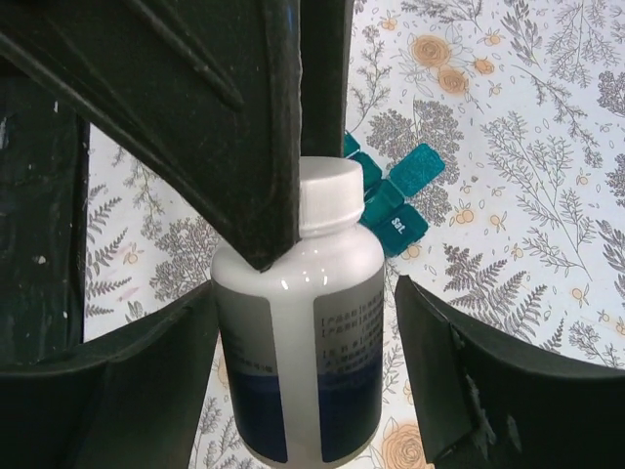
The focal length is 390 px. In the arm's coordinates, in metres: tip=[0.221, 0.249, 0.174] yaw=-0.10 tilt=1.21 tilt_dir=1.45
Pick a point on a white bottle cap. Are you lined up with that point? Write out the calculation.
White bottle cap: at (330, 181)
Spot straight below the gripper: (309, 288)
Gap right in the picture ≈ 0.003 m
Gap up in the picture ≈ 0.012 m
Picture right, in the arm's axes = (cos(yaw), sin(yaw)) = (cos(-0.10), sin(-0.10)) = (0.995, -0.100)
Picture up, in the arm's axes = (-sin(yaw), cos(yaw)) = (0.100, 0.995)
Move = gap right × picture right + gap up × picture up = 0.003 × (0.995, -0.100) + 0.012 × (0.100, 0.995) = (0.004, 0.012) m
Goal = tip + move = (0.221, 0.249) + (0.004, 0.012) = (0.225, 0.261) m
Distance to move = √(0.004² + 0.012²) = 0.013 m
Lined up (within 0.02 m)? 0.013 < 0.02, so yes
